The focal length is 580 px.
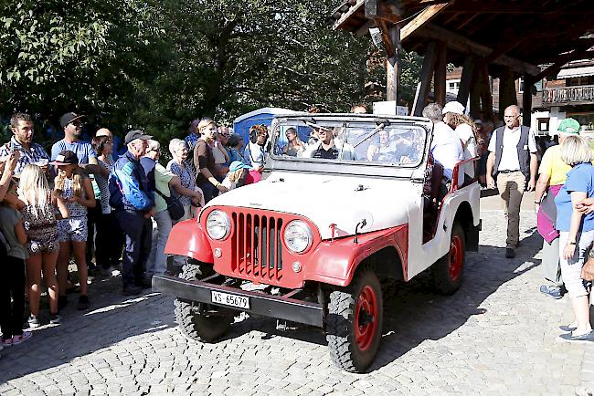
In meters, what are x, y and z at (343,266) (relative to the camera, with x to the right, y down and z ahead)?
(0.31, 0.46, 3.82)

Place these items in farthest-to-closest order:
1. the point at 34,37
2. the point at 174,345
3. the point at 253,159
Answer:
the point at 253,159 > the point at 34,37 > the point at 174,345

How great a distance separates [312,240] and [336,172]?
4.29 feet

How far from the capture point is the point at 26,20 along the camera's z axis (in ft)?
26.7

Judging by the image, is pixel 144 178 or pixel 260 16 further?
pixel 260 16

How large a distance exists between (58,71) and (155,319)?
14.9ft

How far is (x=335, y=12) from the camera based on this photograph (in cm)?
1041

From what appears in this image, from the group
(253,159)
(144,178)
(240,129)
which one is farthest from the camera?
(240,129)

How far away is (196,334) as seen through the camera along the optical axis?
4.70 metres

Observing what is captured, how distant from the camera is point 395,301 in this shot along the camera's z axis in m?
5.95

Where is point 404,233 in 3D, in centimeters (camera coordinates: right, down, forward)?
(87, 28, 464)

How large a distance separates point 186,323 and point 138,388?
0.74 meters

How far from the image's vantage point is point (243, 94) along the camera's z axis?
19875 millimetres

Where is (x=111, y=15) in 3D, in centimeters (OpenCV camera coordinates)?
(-291, -287, 905)

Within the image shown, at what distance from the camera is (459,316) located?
5551 mm

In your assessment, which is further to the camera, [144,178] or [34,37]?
[34,37]

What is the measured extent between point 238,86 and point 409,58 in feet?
22.3

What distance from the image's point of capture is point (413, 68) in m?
22.0

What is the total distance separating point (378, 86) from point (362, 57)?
1.26 m

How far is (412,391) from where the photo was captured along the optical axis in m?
3.94

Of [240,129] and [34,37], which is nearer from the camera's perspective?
[34,37]

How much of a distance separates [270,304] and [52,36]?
19.7ft

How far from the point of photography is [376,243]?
416 cm
